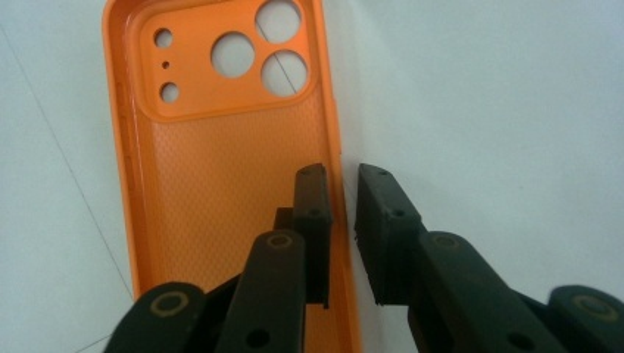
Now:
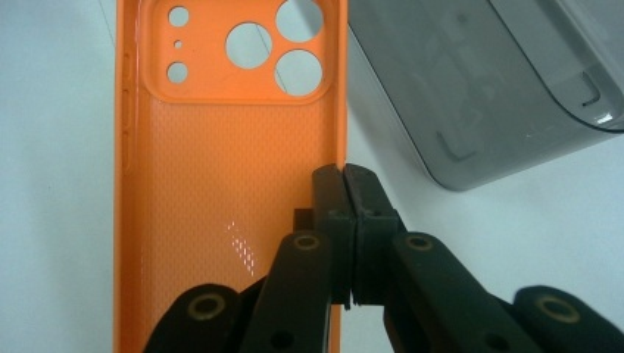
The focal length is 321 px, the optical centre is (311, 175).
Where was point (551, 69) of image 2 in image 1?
out of view
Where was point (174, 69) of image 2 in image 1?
moved
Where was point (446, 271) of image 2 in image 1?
on the gripper
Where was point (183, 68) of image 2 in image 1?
moved
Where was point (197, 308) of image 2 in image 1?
on the gripper
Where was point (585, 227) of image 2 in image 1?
out of view
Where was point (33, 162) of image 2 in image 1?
out of view
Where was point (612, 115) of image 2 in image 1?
out of view
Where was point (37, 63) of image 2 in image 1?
out of view
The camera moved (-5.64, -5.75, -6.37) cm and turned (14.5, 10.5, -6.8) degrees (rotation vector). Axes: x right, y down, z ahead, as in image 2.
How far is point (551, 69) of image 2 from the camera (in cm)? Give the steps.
In image 1: out of view, so can't triangulate
Depth by eye ≈ 22.9 cm
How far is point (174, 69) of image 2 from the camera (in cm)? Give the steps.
In image 1: it moved, so can't triangulate
Depth by eye ≈ 9.7 cm
